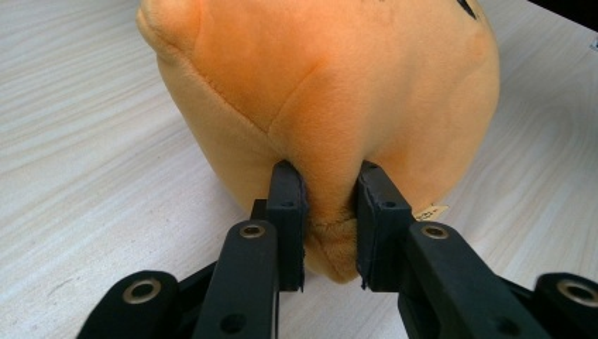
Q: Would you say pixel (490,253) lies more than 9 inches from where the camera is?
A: no
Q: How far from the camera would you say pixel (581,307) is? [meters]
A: Around 0.052 meters.
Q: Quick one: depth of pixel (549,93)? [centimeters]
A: It's 25.5 centimeters away.
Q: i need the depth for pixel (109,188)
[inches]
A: 6.2 inches from the camera.
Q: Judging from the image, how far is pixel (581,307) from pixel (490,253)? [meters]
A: roughly 0.126 meters
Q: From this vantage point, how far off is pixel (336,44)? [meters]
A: 0.077 meters, roughly.
